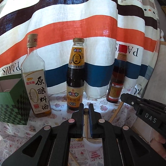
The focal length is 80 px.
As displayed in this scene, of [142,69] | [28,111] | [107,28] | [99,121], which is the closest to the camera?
[99,121]

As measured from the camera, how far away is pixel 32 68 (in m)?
0.163

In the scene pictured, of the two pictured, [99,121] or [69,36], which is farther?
[69,36]

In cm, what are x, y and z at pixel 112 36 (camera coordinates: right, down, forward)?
(7.5, -12.4, 17.0)

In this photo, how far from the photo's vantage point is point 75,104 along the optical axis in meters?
0.267

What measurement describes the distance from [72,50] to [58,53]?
0.042 metres

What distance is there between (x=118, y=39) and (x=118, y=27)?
0.056 m

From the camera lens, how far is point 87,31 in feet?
0.611

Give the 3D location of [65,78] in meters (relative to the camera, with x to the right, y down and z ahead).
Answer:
(-0.060, -0.014, 0.271)

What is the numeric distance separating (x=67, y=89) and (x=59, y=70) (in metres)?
0.067

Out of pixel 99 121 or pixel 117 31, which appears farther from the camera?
pixel 117 31

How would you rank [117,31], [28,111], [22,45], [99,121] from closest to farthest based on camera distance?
1. [99,121]
2. [22,45]
3. [28,111]
4. [117,31]

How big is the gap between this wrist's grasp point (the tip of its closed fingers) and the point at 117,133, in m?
0.076

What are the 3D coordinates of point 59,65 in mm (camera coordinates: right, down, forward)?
(-76, -55, 237)

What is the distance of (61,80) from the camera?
27.0cm

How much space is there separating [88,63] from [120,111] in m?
0.271

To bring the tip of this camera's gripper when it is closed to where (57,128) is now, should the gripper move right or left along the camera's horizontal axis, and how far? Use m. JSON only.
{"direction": "left", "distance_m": 0.030}

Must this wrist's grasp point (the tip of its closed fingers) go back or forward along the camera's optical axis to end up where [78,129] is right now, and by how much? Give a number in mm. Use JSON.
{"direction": "back", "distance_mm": 59}

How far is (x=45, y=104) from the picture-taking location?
219 millimetres

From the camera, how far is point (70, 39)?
208 mm

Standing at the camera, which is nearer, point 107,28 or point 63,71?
point 107,28

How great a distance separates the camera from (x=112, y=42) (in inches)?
7.19

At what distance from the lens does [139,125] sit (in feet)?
1.063

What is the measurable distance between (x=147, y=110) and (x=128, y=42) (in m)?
0.282

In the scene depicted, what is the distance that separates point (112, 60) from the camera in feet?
0.706

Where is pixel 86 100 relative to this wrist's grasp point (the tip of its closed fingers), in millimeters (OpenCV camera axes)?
(12, 37, 212)

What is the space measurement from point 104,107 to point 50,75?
0.784 ft
